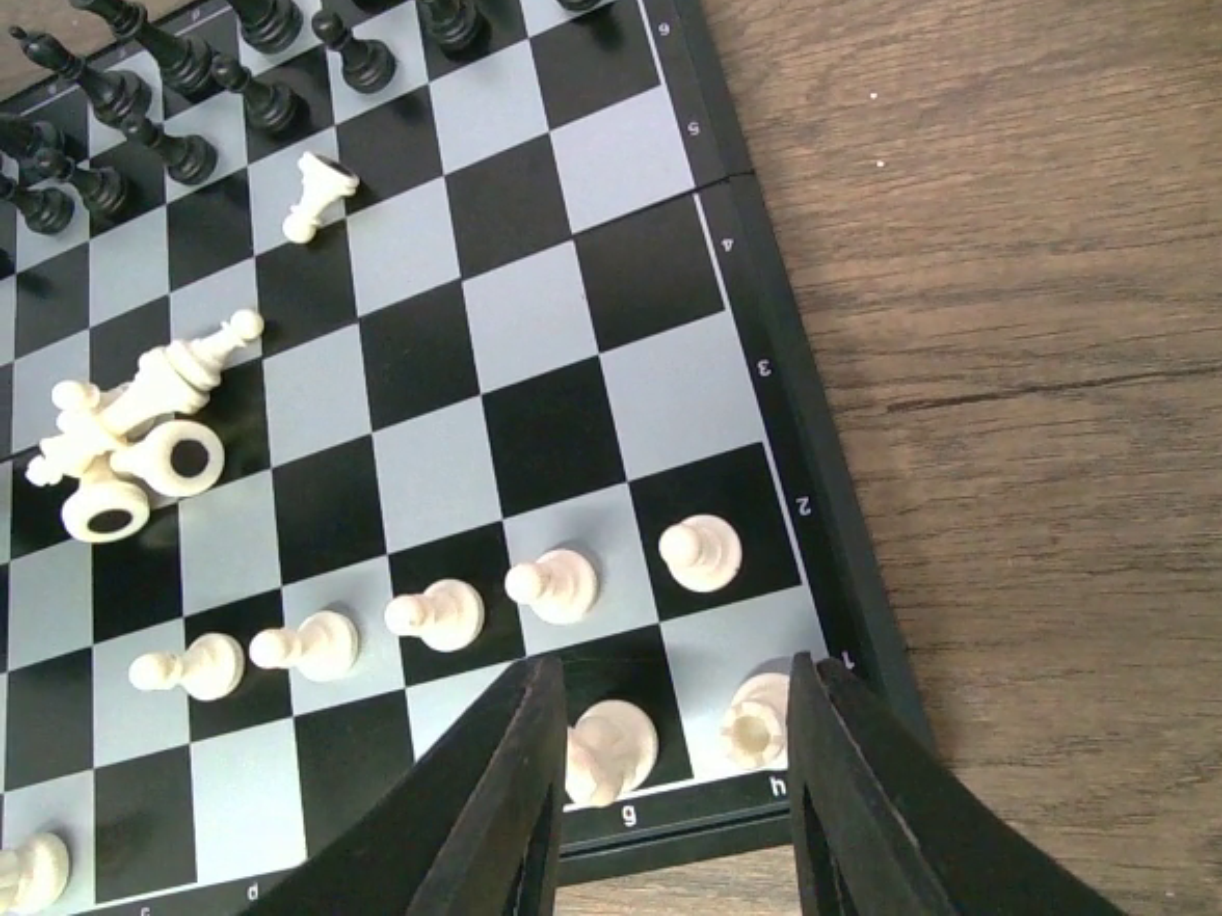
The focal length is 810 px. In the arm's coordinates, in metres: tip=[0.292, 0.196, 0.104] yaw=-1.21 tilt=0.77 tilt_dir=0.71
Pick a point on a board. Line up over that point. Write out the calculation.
Board: pixel (533, 349)
Spot straight below the gripper: (760, 691)
Error right in the picture ~ -0.059 m
Error up in the picture ~ 0.077 m
Picture right, in the arm's axes = (cos(yaw), sin(yaw)) = (cos(-1.21), sin(-1.21)) = (0.353, -0.936)
Picture up, in the arm's axes = (-sin(yaw), cos(yaw)) = (0.936, 0.353)
Move = error right * picture right + error up * picture up = -0.059 * (0.353, -0.936) + 0.077 * (0.936, 0.353) = (0.051, 0.082) m
New position = tip + move = (0.292, 0.196) + (0.051, 0.082) = (0.343, 0.278) m
Length of the move = sqrt(0.051**2 + 0.082**2) = 0.097 m
Lined up already (within 0.02 m)? 0.097 >= 0.02, so no
